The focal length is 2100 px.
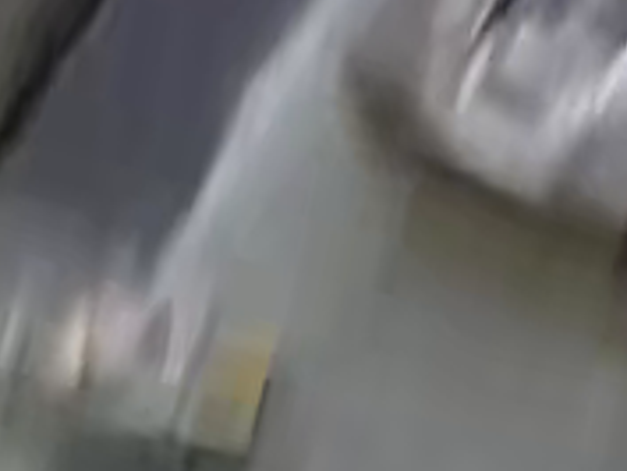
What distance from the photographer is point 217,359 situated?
39.1 centimetres

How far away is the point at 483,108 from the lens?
15.15 inches

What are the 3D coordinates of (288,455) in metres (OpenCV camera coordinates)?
(-0.005, 0.042, 0.410)

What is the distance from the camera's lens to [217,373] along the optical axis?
39.1 cm

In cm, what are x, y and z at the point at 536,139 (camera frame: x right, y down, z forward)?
(4.1, -1.8, 38.4)

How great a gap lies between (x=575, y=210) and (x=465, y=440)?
0.05m

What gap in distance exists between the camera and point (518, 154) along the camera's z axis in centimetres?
38.4

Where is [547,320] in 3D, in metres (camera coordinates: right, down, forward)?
(0.044, 0.016, 0.396)

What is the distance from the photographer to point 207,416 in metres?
0.39

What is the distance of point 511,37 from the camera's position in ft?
1.31

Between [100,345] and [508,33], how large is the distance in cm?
9.6

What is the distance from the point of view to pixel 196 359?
1.281ft

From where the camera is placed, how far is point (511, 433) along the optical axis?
1.322 ft

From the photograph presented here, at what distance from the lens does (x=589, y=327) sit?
0.39 metres
